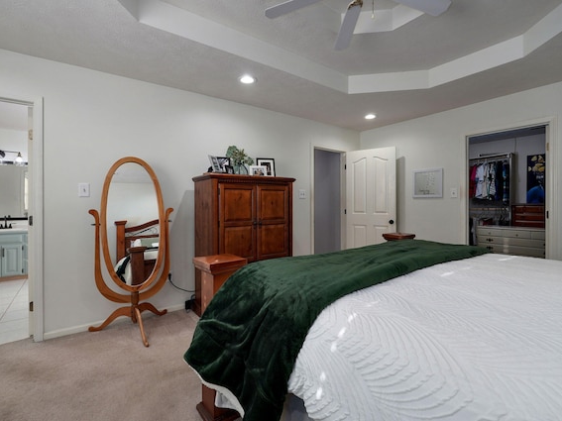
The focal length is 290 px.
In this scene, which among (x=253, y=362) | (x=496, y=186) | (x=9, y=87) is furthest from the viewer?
(x=496, y=186)

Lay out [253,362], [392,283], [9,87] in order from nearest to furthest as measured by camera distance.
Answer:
1. [253,362]
2. [392,283]
3. [9,87]

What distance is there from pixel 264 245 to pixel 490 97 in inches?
124

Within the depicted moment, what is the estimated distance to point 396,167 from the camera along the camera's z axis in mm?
4447

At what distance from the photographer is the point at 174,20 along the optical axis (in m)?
2.07

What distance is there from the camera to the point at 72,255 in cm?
248

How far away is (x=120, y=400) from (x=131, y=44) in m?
2.48

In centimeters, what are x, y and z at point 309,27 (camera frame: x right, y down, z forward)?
(23, -149, 233)

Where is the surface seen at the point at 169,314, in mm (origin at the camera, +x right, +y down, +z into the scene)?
(-1155, 1076, 2908)

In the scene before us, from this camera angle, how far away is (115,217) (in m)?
2.54

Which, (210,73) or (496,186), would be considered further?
(496,186)

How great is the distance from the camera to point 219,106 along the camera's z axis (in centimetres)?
334

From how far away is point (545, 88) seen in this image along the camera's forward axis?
3.17 meters

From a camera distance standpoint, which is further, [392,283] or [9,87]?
[9,87]

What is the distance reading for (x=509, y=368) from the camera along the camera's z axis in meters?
0.65

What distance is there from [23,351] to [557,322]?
10.4 ft

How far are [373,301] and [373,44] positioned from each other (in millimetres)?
2463

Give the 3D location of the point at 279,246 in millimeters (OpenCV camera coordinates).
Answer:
(-31, 402, 3231)

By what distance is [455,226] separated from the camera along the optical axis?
12.6 feet

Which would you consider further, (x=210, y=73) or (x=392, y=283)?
(x=210, y=73)

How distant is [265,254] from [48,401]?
202 cm

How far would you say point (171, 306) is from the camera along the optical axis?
2.99m

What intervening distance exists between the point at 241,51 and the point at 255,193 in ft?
4.37
